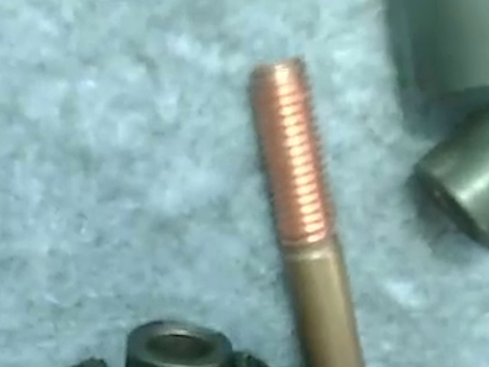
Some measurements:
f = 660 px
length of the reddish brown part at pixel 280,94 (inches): 1
